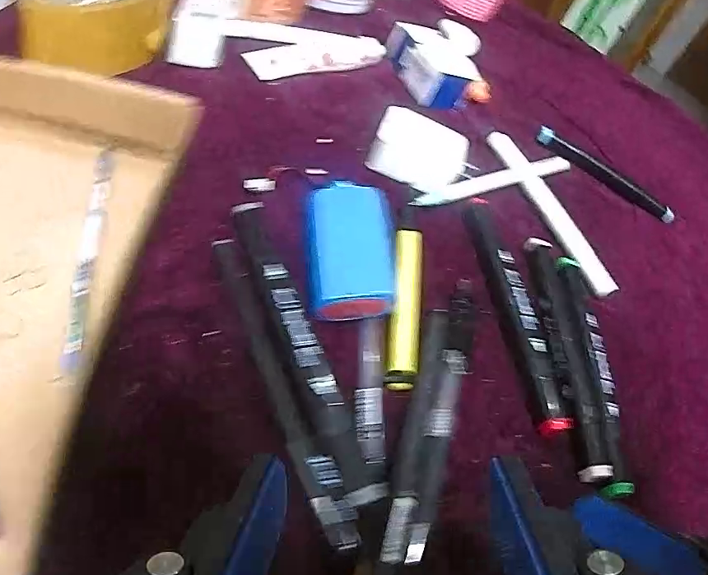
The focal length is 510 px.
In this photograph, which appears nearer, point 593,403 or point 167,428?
point 167,428

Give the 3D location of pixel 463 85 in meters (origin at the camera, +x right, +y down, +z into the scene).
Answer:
(0.081, -0.156, 0.359)

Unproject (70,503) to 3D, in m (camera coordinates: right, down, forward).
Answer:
(-0.099, 0.071, 0.143)

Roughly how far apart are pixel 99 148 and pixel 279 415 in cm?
16.2

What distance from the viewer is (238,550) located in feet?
0.260

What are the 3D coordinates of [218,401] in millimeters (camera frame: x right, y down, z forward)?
(-52, 43, 186)

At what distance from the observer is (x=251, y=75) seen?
1.062 feet

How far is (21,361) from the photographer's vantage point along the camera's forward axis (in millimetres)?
156

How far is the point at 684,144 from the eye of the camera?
0.589 m

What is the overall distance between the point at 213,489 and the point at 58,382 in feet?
0.225

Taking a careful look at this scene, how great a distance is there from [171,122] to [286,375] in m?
0.130

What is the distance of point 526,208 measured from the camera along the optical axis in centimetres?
33.1

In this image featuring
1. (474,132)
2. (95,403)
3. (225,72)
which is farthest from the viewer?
(474,132)

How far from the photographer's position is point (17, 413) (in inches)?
5.74

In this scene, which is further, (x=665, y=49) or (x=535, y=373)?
(x=665, y=49)

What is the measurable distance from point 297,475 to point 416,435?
0.050 meters

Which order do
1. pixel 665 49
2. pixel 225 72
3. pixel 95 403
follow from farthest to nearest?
1. pixel 665 49
2. pixel 225 72
3. pixel 95 403

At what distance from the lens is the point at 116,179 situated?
0.220 meters

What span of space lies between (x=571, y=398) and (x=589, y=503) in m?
0.077

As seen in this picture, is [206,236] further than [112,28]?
No

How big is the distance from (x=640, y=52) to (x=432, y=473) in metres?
1.406

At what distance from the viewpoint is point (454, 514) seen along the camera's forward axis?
18.6 cm

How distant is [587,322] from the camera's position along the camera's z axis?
26.2 cm
